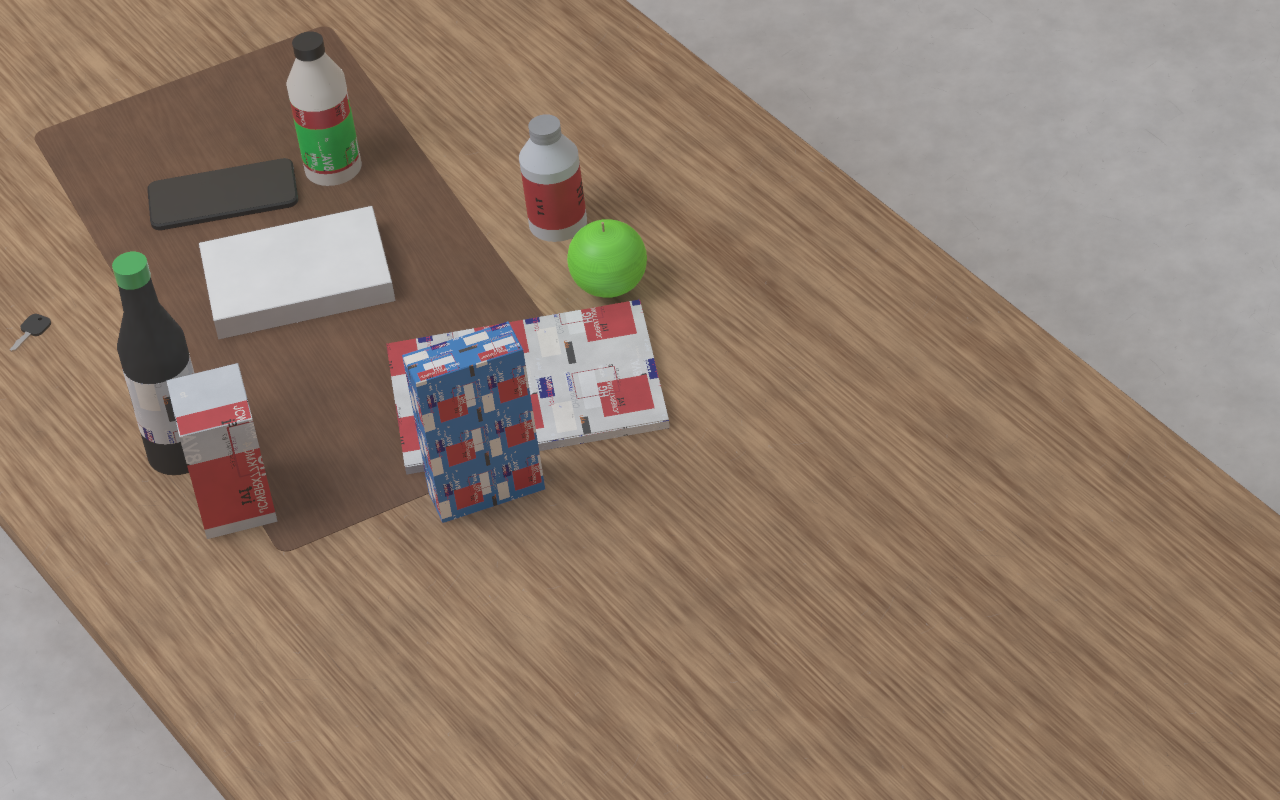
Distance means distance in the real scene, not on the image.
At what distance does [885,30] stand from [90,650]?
1.431 metres

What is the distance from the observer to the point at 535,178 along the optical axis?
9.920 ft

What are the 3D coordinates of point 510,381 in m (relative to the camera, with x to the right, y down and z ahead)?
(-0.111, -0.016, 2.739)

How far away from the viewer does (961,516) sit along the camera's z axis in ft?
9.097

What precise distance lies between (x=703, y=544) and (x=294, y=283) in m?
0.512

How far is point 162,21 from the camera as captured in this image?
3381 millimetres

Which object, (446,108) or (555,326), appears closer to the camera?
(555,326)

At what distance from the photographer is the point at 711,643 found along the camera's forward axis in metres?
2.695

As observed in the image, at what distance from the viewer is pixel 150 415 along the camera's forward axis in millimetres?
2843

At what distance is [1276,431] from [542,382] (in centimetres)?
120.7

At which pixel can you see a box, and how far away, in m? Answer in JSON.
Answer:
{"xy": [474, 421], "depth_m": 2.755}

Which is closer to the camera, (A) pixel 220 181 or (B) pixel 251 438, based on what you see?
(B) pixel 251 438

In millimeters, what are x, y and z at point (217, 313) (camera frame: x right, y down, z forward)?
(-396, -81, 3005)

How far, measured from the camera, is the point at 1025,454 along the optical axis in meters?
2.819

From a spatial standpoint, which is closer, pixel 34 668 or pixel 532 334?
pixel 532 334

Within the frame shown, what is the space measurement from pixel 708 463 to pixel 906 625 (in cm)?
26.1

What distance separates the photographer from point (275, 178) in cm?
316.6

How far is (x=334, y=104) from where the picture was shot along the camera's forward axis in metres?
3.100
